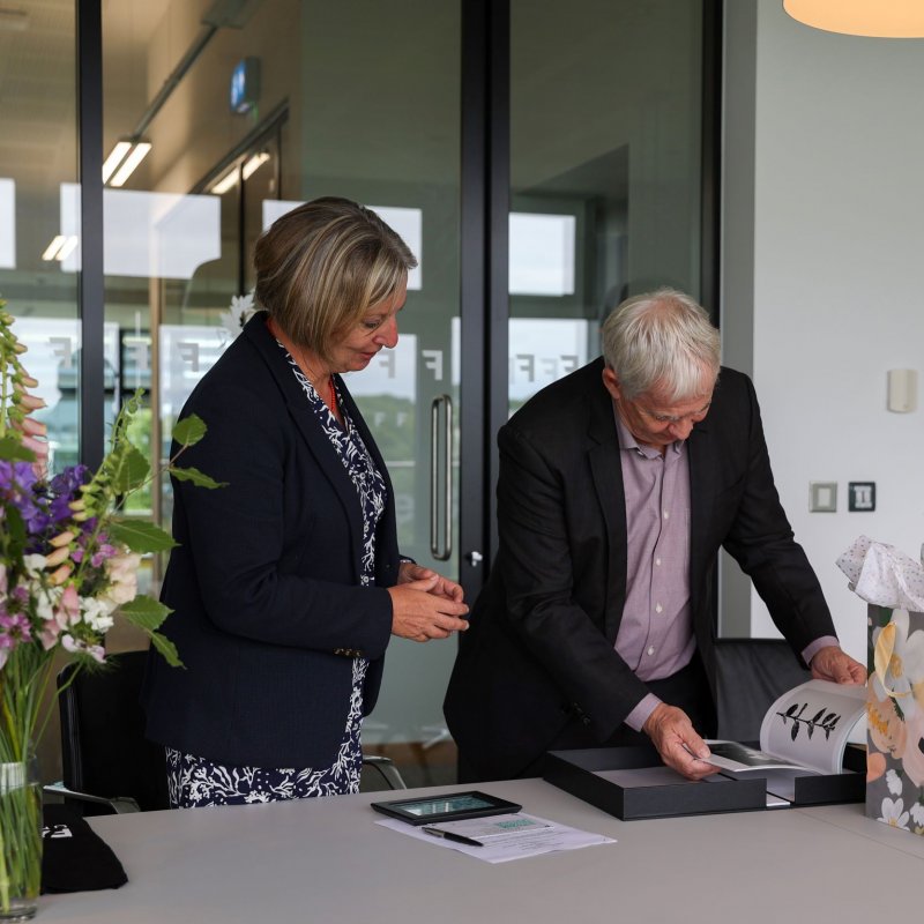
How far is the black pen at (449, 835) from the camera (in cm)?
191.1
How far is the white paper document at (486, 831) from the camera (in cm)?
193.2
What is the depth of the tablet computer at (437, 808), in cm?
205.7
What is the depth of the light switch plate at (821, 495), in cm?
424.2
